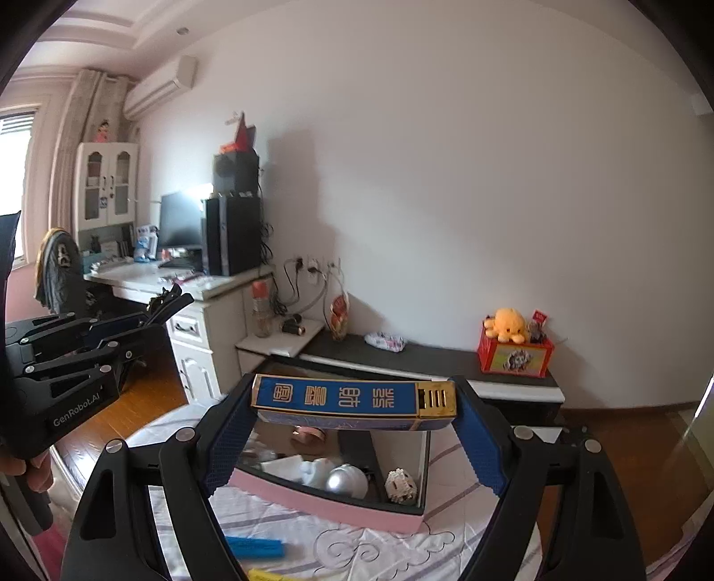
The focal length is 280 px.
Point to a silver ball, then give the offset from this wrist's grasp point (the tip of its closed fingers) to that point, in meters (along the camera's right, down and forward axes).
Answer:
(346, 481), offset (-0.007, 0.134, 0.100)

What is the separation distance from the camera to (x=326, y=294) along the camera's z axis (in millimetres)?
1373

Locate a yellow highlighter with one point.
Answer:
(267, 575)

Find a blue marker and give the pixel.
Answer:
(254, 546)

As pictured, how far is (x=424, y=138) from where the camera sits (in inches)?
41.37

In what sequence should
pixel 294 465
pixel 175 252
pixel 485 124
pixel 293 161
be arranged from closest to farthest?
pixel 294 465 < pixel 485 124 < pixel 293 161 < pixel 175 252

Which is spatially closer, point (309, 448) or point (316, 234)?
point (309, 448)

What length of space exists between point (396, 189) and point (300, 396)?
121.6 cm

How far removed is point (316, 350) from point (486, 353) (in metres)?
0.752

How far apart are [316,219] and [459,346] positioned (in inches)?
36.91

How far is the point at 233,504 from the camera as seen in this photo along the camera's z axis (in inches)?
9.04

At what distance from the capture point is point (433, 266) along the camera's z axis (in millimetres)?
1205

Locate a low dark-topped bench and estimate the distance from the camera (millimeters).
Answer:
[437,352], 1235 millimeters

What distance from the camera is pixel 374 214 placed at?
121.2 centimetres

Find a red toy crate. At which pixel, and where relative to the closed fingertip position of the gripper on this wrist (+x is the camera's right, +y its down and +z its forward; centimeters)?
[512,357], offset (68.0, 18.2, 87.7)

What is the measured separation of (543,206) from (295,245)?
1.239 meters

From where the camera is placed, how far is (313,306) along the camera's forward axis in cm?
140.8

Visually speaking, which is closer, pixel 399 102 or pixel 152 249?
pixel 399 102

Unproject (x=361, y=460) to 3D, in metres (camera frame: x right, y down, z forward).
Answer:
(0.012, 0.189, 0.300)

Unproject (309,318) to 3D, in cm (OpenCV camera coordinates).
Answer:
(-22.3, 6.7, 143.2)

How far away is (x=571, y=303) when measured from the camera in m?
1.047

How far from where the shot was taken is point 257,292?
3.790 feet
